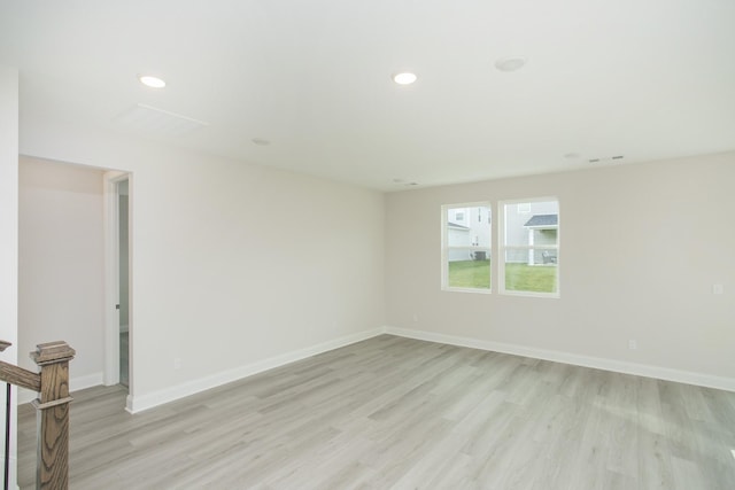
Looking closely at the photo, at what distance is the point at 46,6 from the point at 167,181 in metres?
2.23

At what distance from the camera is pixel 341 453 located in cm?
276

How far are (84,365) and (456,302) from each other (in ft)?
16.6

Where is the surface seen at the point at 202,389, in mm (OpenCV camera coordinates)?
(-1824, 1602, 3984)

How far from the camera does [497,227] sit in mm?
5609

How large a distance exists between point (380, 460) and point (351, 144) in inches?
113

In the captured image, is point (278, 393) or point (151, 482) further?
point (278, 393)

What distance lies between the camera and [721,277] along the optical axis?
4.06 meters

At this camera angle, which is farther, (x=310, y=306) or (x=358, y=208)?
(x=358, y=208)

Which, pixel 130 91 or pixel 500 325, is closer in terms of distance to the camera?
pixel 130 91

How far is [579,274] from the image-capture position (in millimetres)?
4906

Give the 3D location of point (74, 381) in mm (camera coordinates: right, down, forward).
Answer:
(-3264, 1520, 4004)

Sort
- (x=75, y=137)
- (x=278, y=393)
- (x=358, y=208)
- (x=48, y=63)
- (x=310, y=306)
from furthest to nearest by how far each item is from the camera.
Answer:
(x=358, y=208), (x=310, y=306), (x=278, y=393), (x=75, y=137), (x=48, y=63)

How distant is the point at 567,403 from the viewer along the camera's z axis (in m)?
3.66

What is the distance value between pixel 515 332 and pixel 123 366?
5.34 meters

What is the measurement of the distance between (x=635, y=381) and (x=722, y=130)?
284 centimetres

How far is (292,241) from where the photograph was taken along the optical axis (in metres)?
5.06

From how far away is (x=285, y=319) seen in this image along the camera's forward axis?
4.93 metres

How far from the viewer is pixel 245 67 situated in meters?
2.18

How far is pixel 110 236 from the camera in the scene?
417 centimetres

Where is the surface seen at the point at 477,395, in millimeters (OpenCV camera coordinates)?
(1182, 1621, 3879)

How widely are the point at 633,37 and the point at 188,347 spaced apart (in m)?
4.47

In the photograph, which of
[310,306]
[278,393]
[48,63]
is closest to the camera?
[48,63]
